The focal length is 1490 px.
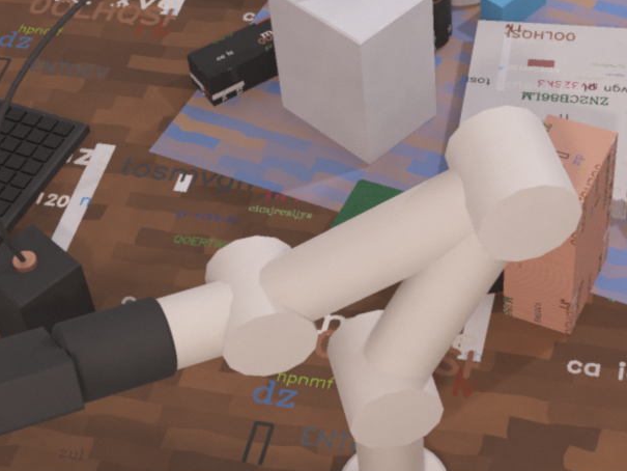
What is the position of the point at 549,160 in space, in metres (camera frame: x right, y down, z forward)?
(0.142, -0.045, 0.896)

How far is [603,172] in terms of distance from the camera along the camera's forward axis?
3.927 ft

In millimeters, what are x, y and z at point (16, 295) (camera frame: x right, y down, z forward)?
(-243, 49, 1216)

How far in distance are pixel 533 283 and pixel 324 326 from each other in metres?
0.19

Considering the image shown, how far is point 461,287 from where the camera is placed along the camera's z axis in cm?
94.7

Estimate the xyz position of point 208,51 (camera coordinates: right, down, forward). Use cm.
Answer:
(-10.5, -18.5, 149.2)

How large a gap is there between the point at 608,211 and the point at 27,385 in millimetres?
558

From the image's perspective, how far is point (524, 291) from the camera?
1250 mm

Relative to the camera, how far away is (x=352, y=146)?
142.2 centimetres

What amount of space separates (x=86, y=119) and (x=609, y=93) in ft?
1.70

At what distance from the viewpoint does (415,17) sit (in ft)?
4.41

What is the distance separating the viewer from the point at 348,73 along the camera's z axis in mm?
1348

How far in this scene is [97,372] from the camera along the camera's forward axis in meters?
0.97

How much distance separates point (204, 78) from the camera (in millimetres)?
1476

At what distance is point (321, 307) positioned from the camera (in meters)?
0.99
